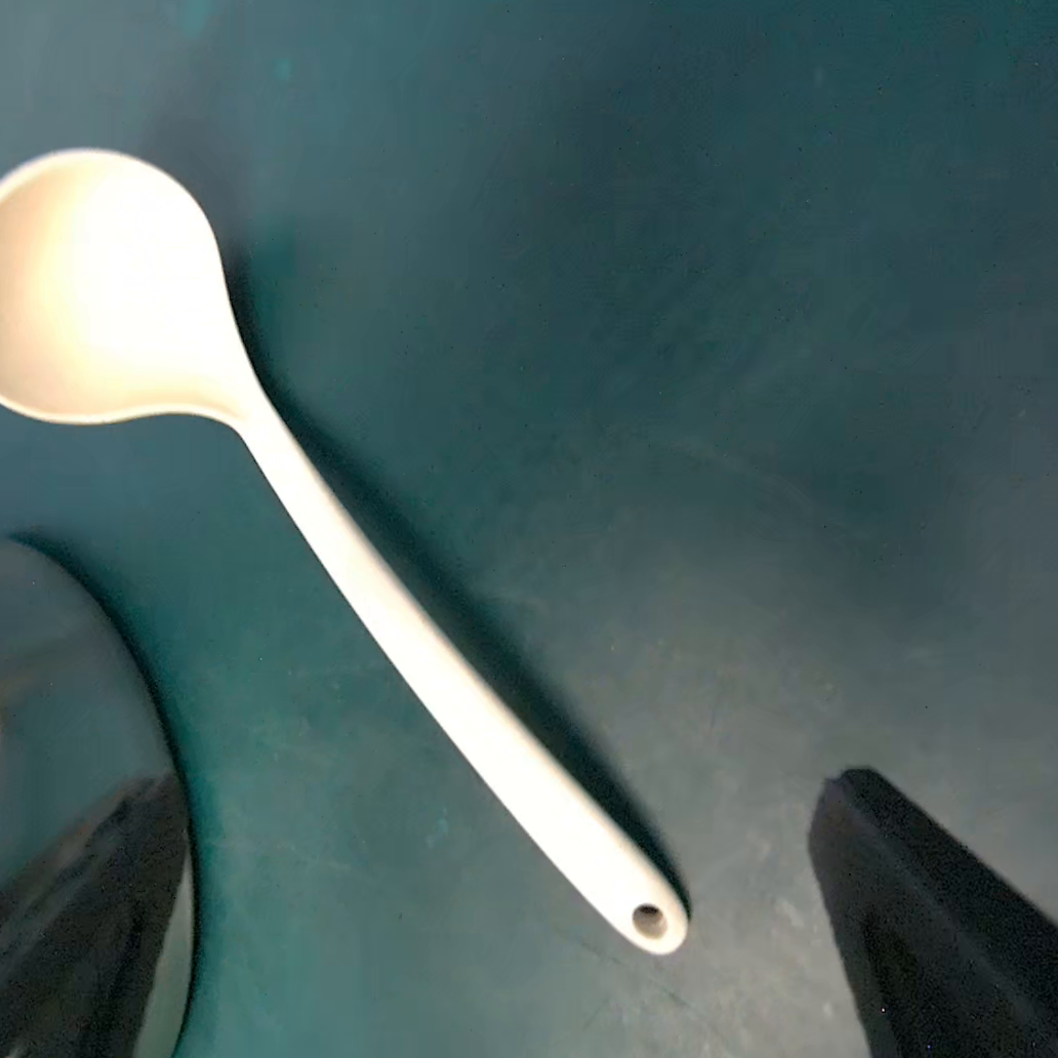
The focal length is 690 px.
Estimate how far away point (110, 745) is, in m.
0.248
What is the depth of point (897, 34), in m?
0.153
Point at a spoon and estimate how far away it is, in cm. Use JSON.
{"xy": [84, 304], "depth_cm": 22.6}
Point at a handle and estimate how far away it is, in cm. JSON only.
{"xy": [597, 856], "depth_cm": 17.0}
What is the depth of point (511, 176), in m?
0.199
